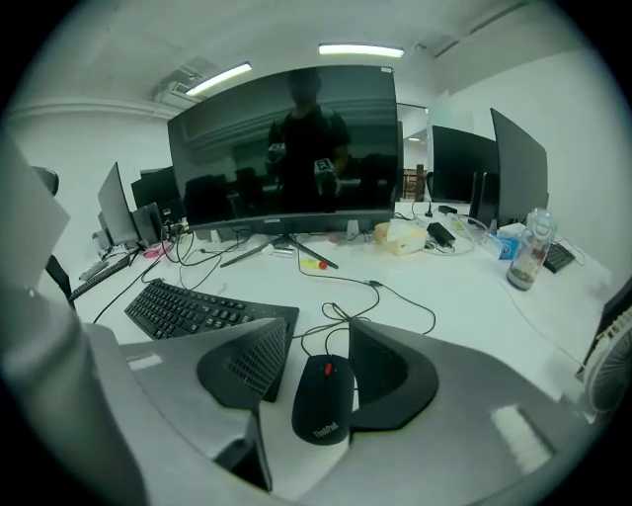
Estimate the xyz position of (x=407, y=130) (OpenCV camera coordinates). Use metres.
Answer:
(1.813, -2.360, 2.262)

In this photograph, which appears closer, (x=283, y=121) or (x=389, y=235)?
(x=283, y=121)

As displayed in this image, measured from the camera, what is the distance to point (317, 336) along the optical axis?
0.207m

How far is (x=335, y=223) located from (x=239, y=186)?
32.5 cm

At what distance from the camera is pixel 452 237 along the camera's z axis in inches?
14.71

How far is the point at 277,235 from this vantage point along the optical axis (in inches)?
20.30

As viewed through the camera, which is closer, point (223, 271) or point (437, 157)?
point (223, 271)

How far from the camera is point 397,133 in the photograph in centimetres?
25.4

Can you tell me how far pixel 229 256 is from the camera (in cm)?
44.9

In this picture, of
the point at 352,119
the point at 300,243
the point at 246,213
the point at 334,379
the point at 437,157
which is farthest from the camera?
the point at 437,157

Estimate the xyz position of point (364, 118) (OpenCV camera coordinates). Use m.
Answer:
(0.099, -0.272, 0.245)

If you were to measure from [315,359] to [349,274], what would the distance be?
0.213m

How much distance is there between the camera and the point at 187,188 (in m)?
0.335

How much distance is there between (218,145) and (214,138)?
0.074 feet

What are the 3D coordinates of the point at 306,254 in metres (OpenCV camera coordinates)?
(-0.031, 0.020, 0.421)

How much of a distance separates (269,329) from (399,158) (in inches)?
15.39

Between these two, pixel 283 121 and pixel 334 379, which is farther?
pixel 283 121

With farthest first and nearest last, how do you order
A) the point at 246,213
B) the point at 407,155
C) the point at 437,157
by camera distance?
the point at 407,155, the point at 437,157, the point at 246,213

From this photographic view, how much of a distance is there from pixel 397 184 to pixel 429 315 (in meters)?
0.285

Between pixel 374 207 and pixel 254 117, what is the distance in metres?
0.350

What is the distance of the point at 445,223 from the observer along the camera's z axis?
1.670 ft

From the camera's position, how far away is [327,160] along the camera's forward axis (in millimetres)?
295

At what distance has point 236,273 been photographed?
367 mm
